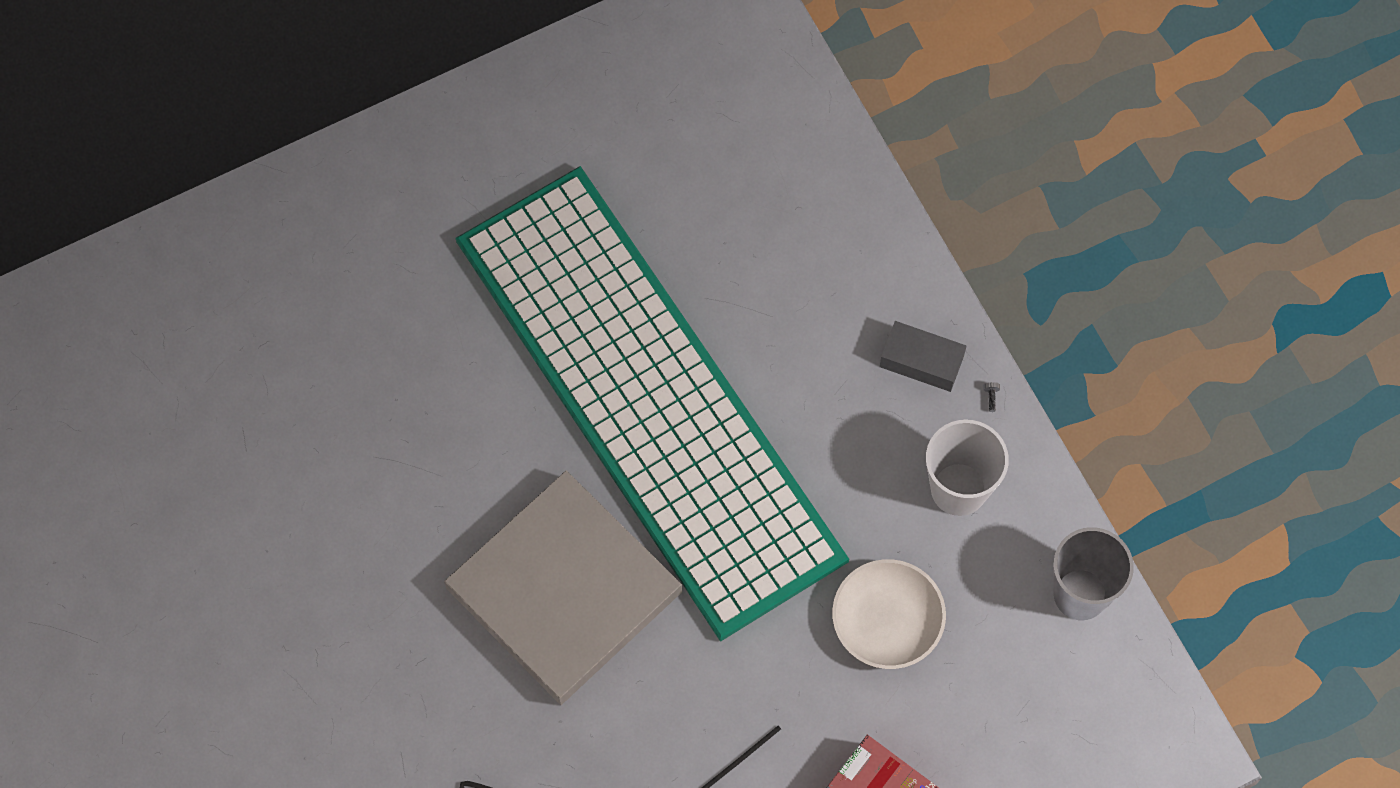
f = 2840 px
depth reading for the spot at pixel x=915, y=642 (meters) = 2.39
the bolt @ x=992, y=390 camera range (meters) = 2.46
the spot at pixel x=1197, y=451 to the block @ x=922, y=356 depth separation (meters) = 0.74
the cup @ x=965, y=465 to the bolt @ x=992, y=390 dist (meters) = 0.07
